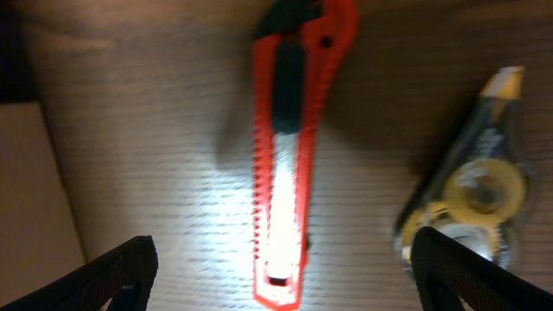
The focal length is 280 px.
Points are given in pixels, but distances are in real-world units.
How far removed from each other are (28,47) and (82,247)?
4.15 inches

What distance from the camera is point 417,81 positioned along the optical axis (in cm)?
11.4

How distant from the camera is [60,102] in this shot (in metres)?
0.133

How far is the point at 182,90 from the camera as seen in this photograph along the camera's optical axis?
0.126 m

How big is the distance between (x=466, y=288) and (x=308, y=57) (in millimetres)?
86

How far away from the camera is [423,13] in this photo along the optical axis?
0.107 metres

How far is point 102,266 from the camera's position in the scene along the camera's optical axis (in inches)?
2.70

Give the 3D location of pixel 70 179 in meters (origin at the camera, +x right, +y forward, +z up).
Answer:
(-0.106, 0.145, -0.013)

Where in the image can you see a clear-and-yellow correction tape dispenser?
(471, 194)

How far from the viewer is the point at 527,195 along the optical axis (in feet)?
0.373

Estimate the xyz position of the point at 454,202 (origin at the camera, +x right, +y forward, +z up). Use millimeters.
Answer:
(74, 114, -20)

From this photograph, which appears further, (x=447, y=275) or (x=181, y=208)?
(x=181, y=208)

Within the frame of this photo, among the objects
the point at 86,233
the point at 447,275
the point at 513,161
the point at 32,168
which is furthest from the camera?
the point at 86,233

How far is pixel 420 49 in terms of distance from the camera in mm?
111

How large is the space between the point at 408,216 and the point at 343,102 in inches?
2.42

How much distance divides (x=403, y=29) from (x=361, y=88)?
27mm

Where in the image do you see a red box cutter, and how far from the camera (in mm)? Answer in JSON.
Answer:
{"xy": [289, 155], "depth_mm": 121}

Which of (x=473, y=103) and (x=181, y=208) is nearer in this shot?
(x=473, y=103)

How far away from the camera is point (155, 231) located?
5.81 inches
